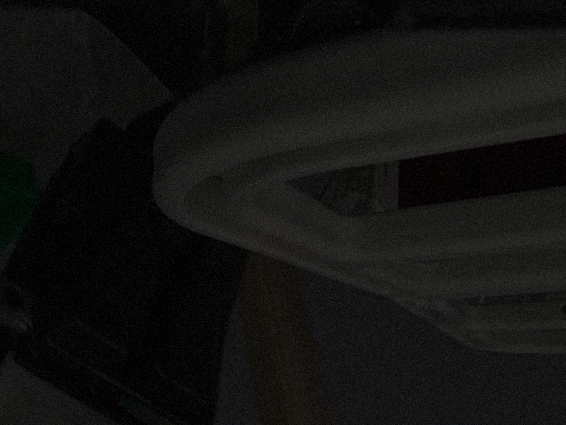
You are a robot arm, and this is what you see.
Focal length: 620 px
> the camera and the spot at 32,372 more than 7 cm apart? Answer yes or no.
Yes
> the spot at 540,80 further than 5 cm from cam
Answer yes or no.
Yes
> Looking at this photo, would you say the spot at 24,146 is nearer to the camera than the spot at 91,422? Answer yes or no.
No
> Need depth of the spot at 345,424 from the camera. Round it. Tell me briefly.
Depth: 62 cm.
